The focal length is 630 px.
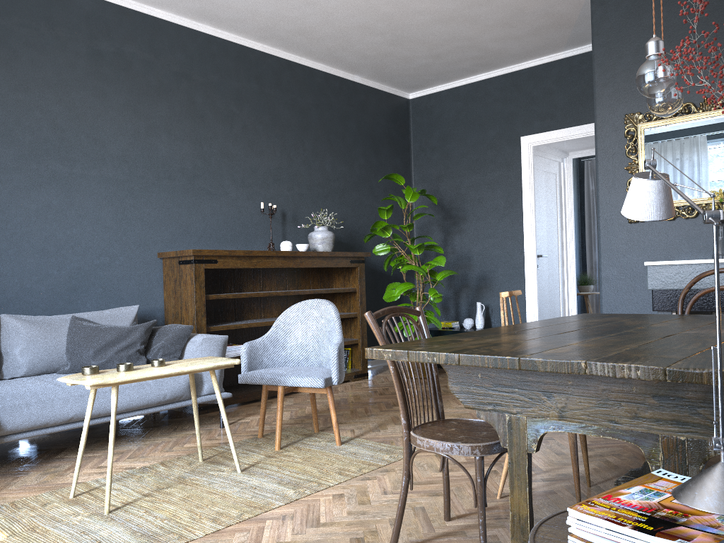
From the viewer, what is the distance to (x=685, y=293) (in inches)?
114

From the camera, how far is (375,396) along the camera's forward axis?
4.90 metres

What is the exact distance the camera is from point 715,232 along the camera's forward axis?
3.37 feet

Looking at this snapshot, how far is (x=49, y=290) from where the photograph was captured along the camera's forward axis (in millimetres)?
4087

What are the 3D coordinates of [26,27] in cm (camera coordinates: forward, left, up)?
(402, 215, 162)

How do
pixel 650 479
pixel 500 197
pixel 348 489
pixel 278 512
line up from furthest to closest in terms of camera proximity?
pixel 500 197, pixel 348 489, pixel 278 512, pixel 650 479

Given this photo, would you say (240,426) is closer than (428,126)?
Yes

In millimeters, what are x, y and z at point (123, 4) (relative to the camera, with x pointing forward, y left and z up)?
(4512, 1717, 1993)

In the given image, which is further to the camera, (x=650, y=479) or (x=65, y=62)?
(x=65, y=62)

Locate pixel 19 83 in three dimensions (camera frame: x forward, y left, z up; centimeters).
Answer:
(398, 217, 126)

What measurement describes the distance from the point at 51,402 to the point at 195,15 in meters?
3.15

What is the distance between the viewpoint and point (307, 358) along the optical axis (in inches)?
149

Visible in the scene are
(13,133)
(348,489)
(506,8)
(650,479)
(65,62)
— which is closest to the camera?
(650,479)

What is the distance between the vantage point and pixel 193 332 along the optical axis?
175 inches

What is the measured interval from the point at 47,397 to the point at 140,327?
2.42 ft

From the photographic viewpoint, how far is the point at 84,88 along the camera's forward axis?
429 centimetres

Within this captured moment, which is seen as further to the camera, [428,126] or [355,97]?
[428,126]

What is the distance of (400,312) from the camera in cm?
232

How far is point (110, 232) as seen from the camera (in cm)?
441

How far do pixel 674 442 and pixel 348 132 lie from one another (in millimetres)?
5311

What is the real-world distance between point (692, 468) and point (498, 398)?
49 centimetres

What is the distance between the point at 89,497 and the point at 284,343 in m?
1.40

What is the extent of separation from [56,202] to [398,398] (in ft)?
10.1
